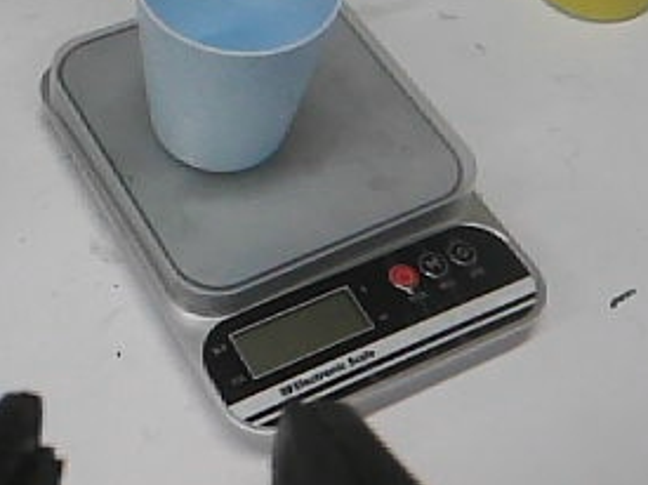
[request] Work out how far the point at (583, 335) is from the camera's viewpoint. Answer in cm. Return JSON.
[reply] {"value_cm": 49.0}
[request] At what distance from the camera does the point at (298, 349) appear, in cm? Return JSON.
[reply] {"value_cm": 43.8}
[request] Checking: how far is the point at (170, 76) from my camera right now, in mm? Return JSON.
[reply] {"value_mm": 410}
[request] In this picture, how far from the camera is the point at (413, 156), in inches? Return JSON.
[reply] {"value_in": 19.0}
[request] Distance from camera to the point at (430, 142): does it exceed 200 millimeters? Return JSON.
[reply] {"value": true}
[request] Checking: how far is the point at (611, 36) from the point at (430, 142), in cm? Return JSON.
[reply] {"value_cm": 15.7}
